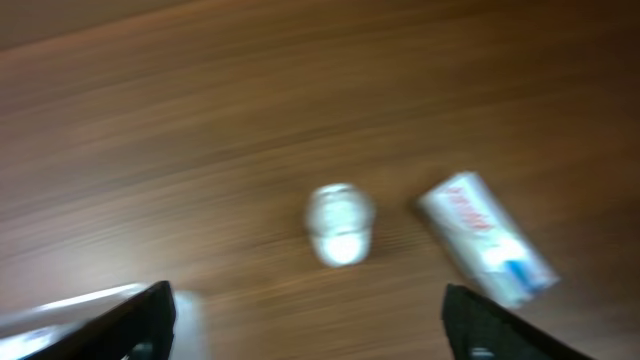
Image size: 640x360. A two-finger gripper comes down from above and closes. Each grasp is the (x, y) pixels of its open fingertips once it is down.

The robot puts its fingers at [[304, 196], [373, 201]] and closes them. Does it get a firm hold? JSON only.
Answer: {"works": true}

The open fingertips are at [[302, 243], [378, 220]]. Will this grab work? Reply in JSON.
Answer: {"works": true}

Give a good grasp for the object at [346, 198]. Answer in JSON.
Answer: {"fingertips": [[305, 232], [375, 224]]}

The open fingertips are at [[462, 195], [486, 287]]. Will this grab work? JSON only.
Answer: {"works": false, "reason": "too_narrow"}

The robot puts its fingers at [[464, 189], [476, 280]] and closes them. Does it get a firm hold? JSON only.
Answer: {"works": false, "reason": "too_narrow"}

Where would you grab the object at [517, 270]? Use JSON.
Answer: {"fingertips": [[436, 262], [511, 218]]}

